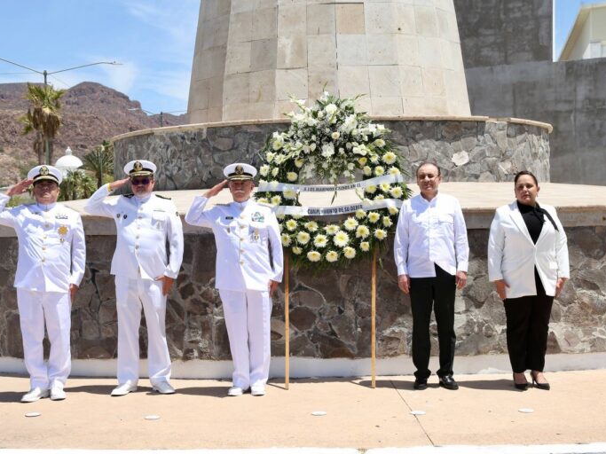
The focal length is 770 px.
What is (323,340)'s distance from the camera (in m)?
7.91

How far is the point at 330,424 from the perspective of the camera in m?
5.91

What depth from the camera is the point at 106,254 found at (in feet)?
26.4

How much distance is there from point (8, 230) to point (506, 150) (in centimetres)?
764

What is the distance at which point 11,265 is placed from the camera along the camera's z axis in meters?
8.32

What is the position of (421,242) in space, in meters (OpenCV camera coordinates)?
(1.08, 0.14, 7.07)

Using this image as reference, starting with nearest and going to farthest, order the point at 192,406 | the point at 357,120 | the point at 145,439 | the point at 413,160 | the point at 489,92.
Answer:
the point at 145,439
the point at 192,406
the point at 357,120
the point at 413,160
the point at 489,92

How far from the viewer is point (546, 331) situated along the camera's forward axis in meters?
7.10

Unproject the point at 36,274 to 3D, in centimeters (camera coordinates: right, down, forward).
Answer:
(-239, 43, 690)

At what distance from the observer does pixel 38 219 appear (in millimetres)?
7075

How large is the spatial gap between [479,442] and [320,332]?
2782mm

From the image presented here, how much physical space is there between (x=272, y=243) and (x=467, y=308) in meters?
2.20

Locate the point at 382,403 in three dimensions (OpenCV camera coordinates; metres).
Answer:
(0.69, 1.51, 6.64)

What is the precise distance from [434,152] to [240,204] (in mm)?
5210

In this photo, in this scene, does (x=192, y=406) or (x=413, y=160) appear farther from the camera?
(x=413, y=160)

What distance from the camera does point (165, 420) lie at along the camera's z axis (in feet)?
19.9

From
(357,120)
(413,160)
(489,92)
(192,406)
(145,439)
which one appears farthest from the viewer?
(489,92)

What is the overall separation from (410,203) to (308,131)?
1.32m

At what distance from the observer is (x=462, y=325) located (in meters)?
7.93

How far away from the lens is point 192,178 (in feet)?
38.7

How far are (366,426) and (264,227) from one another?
7.18 ft

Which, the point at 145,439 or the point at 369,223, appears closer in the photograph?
the point at 145,439

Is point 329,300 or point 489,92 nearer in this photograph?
point 329,300
